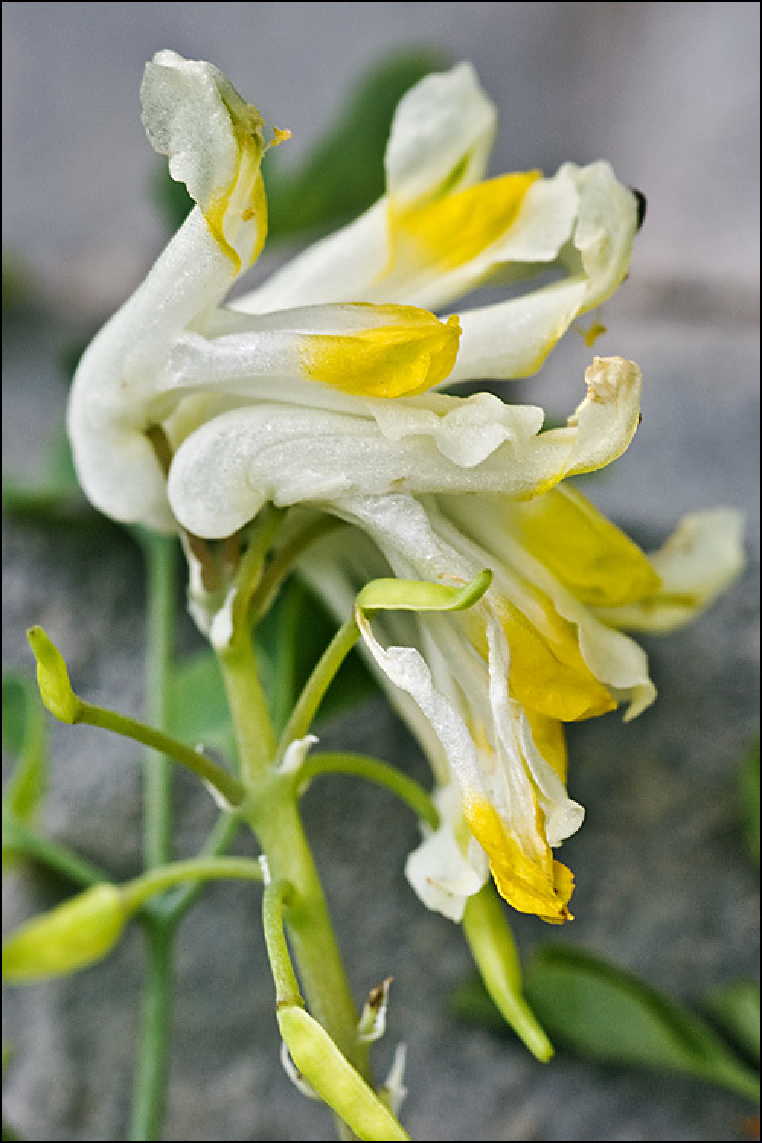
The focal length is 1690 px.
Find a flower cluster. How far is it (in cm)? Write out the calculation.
Pixel: (404, 442)
Opposite edges: (209, 64), (569, 912)
Apparent span = √((569 − 209)² + (912 − 64)²) = 921 px
Physical span ≈ 3.1 cm
Depth = focal length × physical span ÷ apparent span = 1690 × 3.1 ÷ 921 = 5.7 cm
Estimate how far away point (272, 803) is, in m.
0.06
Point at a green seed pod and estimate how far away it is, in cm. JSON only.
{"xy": [54, 677], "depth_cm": 5.2}
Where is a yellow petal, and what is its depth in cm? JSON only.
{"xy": [384, 352], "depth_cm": 5.4}
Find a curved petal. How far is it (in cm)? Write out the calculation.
Pixel: (378, 459)
Opposite edges: (168, 486), (634, 427)
Apparent span = √((634 − 168)² + (486 − 427)²) = 470 px
Physical span ≈ 1.6 cm
Depth = focal length × physical span ÷ apparent span = 1690 × 1.6 ÷ 470 = 5.8 cm
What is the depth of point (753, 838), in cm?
7.4
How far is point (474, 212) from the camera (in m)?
0.06
